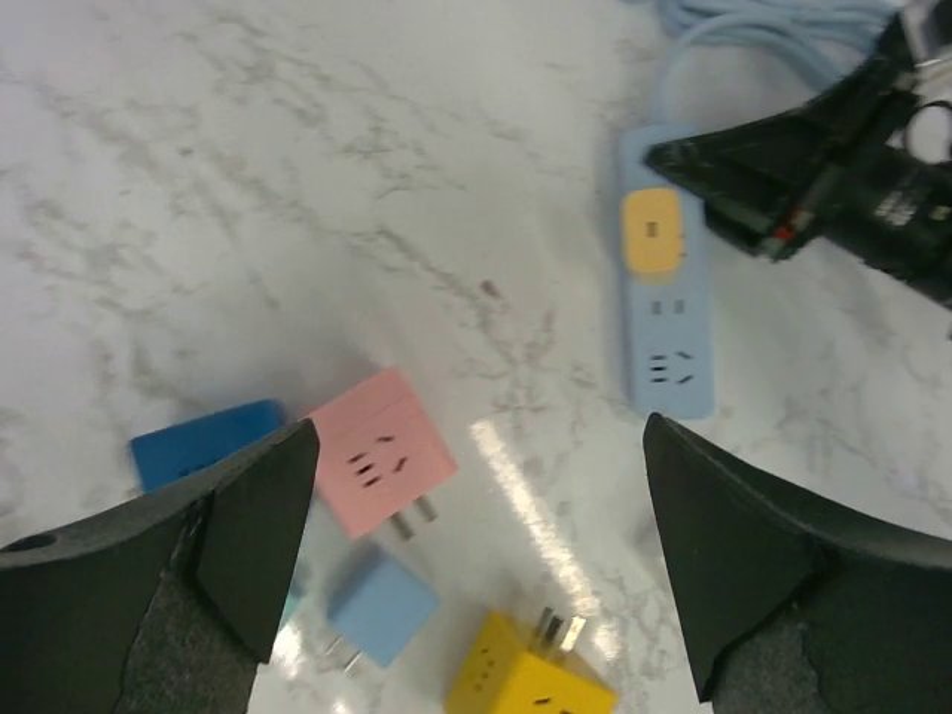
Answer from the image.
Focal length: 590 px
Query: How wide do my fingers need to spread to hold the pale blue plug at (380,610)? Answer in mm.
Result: 44 mm
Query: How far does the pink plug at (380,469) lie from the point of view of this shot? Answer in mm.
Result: 263 mm
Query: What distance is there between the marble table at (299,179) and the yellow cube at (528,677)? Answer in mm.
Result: 283 mm
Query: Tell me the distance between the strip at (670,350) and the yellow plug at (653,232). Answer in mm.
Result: 71 mm
